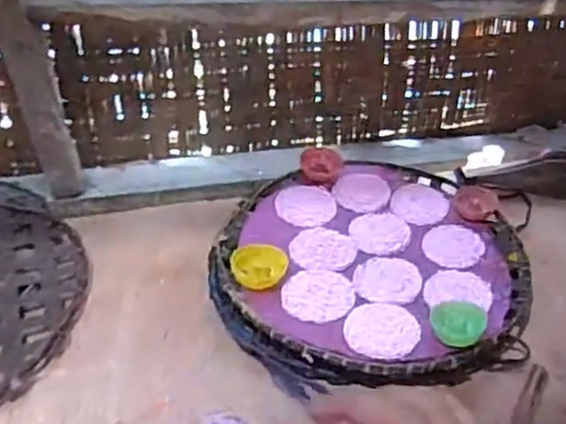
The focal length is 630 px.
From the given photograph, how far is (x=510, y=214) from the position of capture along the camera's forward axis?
2.998 ft

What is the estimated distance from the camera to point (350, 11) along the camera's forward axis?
88.6 cm

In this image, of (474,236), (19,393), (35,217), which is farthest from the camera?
(35,217)

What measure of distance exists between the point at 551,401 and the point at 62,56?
2.622 feet

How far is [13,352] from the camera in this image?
0.74 m

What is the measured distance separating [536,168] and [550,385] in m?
0.36

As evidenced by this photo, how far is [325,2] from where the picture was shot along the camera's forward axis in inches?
34.65

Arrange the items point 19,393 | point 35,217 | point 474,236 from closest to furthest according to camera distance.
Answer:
point 19,393 < point 474,236 < point 35,217

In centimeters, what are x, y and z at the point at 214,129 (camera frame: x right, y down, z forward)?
(-10.0, -13.9, 108.5)

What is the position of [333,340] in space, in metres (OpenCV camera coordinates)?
(0.059, 0.132, 0.685)

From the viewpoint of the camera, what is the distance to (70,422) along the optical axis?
68.5 cm

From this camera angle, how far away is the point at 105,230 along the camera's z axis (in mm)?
900

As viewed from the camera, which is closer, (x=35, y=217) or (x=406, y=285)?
(x=406, y=285)

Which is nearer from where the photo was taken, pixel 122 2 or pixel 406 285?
pixel 406 285

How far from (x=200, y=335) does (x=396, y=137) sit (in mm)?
522

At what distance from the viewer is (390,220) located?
0.86 m

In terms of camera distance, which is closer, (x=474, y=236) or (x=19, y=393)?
(x=19, y=393)

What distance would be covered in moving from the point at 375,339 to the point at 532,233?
1.183 feet

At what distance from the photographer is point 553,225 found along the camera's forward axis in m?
0.89

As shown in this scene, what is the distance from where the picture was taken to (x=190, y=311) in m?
0.80

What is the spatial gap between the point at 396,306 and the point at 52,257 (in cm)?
41.6

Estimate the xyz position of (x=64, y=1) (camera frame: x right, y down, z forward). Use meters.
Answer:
(-0.259, -0.267, 0.858)

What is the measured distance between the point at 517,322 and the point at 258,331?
0.29 m
